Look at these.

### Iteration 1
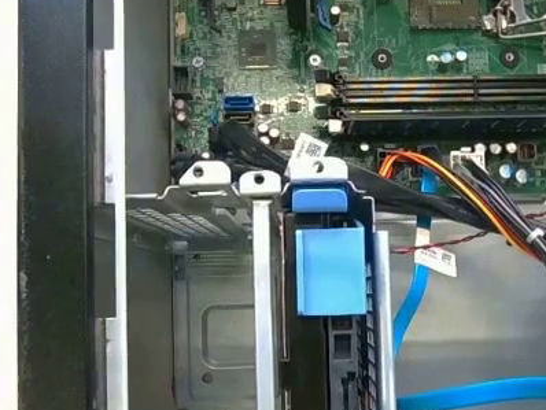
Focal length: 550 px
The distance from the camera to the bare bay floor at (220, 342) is 0.313 meters.

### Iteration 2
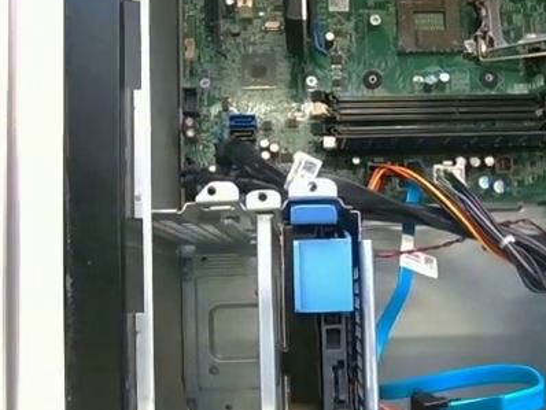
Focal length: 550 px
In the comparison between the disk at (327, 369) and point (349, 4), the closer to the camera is the disk at (327, 369).
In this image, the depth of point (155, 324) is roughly 0.278 meters.
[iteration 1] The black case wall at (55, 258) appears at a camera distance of 0.150 meters.

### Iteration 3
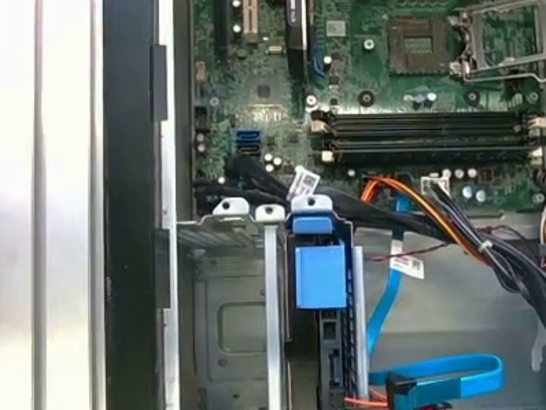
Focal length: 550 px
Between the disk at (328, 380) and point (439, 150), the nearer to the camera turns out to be the disk at (328, 380).
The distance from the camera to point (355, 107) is 0.382 meters.

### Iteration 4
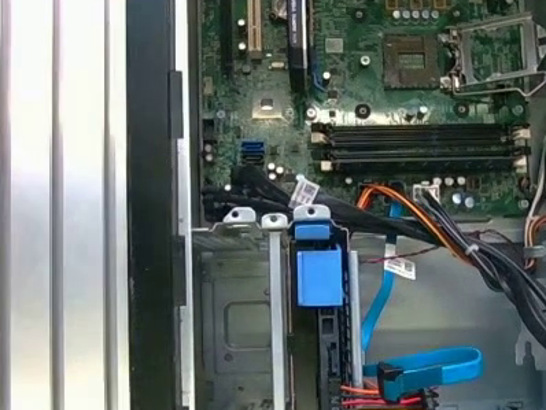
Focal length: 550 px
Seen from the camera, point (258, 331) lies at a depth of 0.404 meters.
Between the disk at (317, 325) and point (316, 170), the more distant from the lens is point (316, 170).
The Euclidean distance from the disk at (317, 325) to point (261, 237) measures 0.079 meters.
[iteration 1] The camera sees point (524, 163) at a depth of 0.302 meters.
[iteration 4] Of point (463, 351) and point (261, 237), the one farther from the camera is point (261, 237).
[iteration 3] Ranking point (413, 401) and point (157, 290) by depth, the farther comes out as point (157, 290).
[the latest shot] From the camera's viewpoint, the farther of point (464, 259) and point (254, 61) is point (254, 61).
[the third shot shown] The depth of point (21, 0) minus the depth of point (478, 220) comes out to 0.058 meters.
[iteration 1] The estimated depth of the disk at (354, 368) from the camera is 0.163 meters.
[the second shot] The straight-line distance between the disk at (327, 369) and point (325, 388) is 0.007 meters.
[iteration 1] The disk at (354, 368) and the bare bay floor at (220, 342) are 0.163 meters apart.
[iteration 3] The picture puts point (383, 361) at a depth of 0.373 meters.
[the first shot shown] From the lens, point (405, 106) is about 0.308 meters away.
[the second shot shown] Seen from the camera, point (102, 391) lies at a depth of 0.175 meters.
